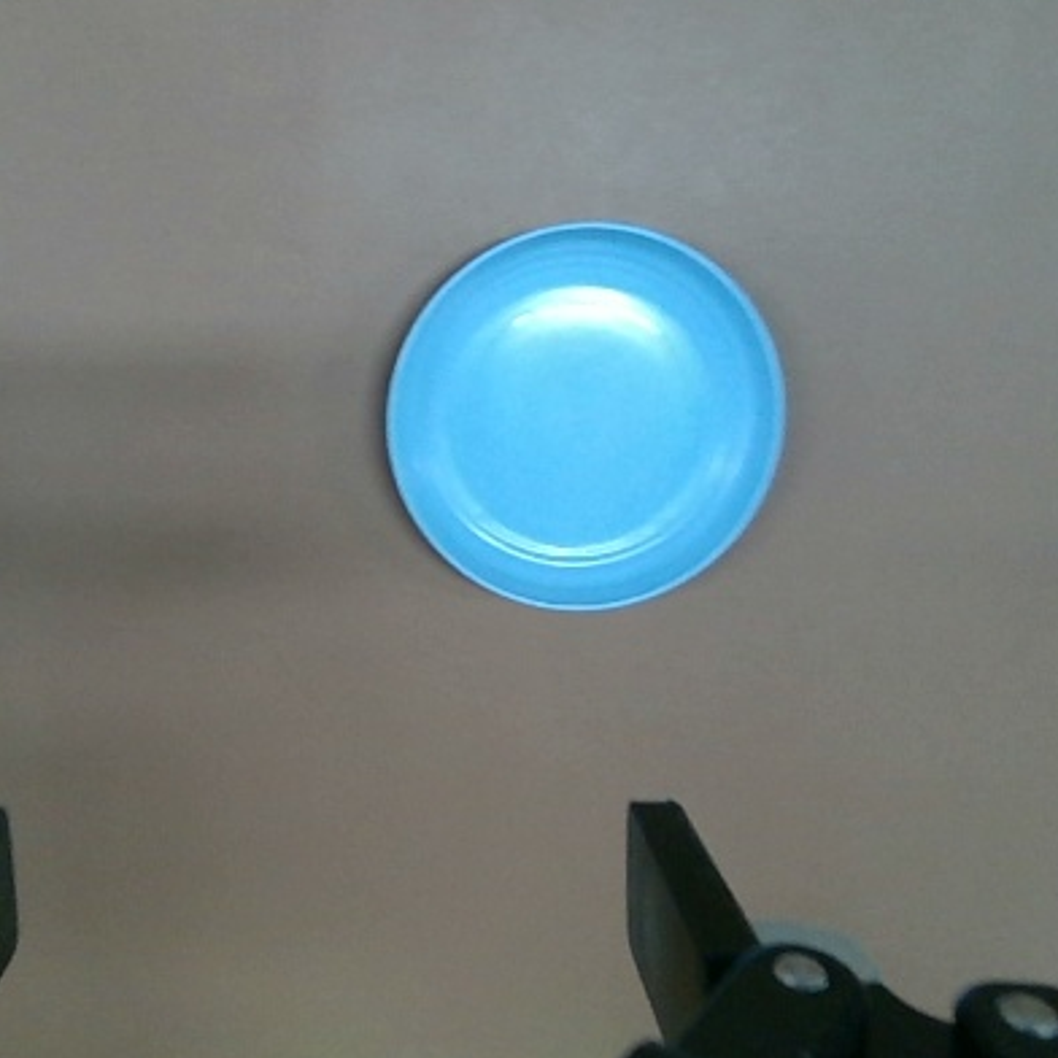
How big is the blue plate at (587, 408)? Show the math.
True span ≈ 19.7 cm
Opposite edges: (446, 557), (727, 276)
Span in the image = √((727 − 446)² + (557 − 276)²) = 397 px
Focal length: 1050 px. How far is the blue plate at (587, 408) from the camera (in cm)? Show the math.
Depth = focal length × true span / span in the image = 1050 × 19.7 / 397 = 52.1 cm
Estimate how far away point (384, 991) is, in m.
0.611
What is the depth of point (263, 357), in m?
0.541
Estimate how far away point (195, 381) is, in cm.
54.4
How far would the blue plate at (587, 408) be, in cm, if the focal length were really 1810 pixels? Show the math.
Depth = focal length × true span / span in the image = 1810 × 19.7 / 397 = 89.8 cm
